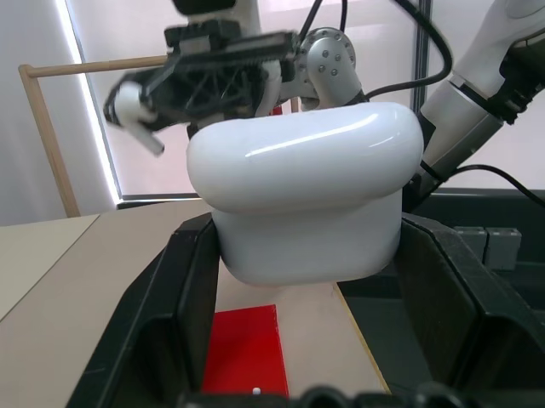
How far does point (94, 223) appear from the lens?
618mm

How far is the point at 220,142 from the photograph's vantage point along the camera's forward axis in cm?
7.5

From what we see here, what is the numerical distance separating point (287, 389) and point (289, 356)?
0.103 feet

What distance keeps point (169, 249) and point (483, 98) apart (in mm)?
315

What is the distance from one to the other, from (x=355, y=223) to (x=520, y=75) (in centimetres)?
28.6

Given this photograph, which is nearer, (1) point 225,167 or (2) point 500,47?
(1) point 225,167

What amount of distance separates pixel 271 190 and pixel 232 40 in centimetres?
11.7

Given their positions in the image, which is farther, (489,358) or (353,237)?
(353,237)

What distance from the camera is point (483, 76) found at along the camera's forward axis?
0.935ft

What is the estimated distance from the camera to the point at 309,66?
0.309 m

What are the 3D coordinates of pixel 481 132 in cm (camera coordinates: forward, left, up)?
(30.6, -19.3, 6.8)

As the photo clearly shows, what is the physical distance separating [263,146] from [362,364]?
245 millimetres

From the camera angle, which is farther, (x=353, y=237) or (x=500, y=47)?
(x=500, y=47)

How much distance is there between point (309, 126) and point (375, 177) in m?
0.018

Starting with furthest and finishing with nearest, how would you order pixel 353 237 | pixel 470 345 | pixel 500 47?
pixel 500 47 → pixel 353 237 → pixel 470 345

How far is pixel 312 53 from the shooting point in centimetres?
30.3

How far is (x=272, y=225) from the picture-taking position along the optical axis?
3.39 inches

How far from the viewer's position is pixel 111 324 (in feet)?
0.203

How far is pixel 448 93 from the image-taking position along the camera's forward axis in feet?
1.005

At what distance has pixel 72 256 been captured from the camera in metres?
0.504

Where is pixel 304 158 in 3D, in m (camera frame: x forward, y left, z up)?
(0.072, -0.007, 0.010)

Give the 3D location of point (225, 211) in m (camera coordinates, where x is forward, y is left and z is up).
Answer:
(0.079, 0.011, -0.001)

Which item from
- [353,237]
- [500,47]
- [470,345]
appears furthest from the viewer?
[500,47]
